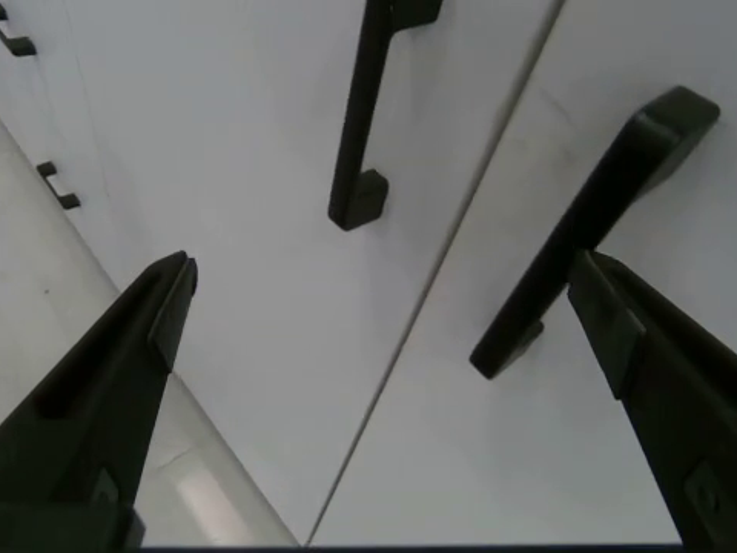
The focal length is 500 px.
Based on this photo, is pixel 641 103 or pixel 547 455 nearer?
pixel 641 103

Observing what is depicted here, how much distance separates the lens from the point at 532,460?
21.7 centimetres

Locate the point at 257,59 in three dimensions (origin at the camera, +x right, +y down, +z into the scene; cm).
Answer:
(-5.9, -11.3, 25.5)

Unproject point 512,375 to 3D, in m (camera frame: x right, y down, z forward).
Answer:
(0.058, 0.041, 0.207)

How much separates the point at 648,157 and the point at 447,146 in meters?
0.081

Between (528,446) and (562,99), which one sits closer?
(562,99)

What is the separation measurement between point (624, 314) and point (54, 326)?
34.56 inches

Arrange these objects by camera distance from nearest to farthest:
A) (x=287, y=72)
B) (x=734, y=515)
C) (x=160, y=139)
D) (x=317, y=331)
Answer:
(x=734, y=515) → (x=287, y=72) → (x=317, y=331) → (x=160, y=139)

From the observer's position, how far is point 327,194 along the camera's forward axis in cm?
25.5

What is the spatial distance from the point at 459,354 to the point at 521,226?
0.075 meters

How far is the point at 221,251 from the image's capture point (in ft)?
1.343

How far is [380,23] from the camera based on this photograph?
0.490ft

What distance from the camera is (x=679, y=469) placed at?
0.085 metres

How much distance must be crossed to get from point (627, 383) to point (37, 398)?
0.353 ft

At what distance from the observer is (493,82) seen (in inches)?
6.32

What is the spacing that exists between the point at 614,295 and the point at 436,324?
129mm

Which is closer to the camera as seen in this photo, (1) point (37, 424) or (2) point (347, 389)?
(1) point (37, 424)

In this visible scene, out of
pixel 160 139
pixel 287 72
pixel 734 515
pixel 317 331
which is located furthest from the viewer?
pixel 160 139

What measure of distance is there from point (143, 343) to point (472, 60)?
5.21 inches

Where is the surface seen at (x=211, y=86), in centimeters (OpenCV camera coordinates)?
(-10.0, -12.0, 30.9)

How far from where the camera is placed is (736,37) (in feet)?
0.368

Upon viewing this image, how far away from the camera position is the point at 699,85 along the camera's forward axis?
0.121 meters

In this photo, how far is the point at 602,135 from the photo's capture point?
0.464 feet
